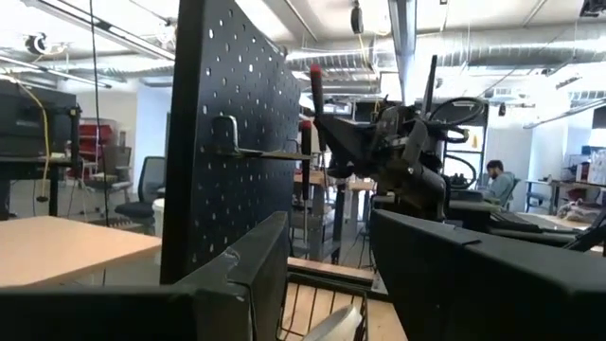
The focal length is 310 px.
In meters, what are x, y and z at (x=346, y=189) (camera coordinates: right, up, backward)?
(0.363, -0.147, -2.761)

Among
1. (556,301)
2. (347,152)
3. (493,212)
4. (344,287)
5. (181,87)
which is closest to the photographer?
(556,301)

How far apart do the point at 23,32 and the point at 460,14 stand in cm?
549.4

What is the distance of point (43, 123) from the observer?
2620mm

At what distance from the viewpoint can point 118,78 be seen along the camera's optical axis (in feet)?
15.43

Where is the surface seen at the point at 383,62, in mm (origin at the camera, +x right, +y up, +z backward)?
(1188, 1690, -4644)

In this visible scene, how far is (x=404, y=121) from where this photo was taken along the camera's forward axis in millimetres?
406

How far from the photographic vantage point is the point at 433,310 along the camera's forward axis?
0.07 metres

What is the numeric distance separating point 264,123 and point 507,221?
1.13m

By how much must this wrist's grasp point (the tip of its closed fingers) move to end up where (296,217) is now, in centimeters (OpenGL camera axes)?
(-7.8, -31.9, -226.2)

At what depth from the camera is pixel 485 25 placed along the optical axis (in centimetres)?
373.8

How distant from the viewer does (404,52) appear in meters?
3.24

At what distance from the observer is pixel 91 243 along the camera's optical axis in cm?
109.3

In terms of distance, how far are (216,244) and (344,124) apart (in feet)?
0.73

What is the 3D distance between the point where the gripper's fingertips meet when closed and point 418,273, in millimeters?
39

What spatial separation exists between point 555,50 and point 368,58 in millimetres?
2241

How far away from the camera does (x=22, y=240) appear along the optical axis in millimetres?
1070

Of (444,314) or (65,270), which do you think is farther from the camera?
(65,270)

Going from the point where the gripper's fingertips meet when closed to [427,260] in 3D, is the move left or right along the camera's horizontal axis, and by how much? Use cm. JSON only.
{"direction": "right", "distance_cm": 1.8}

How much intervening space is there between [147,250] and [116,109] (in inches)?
172.79

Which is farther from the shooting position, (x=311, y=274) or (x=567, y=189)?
(x=567, y=189)

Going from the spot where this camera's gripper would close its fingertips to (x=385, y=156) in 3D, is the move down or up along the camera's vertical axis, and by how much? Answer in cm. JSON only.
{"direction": "up", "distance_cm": 3.9}

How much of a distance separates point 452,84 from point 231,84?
539.8 centimetres

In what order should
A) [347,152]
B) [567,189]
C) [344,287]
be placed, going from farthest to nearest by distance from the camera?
[567,189]
[344,287]
[347,152]

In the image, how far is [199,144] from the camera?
0.20 meters

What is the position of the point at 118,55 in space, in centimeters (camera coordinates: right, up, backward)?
(-286.1, 180.9, -465.9)

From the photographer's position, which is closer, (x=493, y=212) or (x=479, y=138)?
(x=493, y=212)
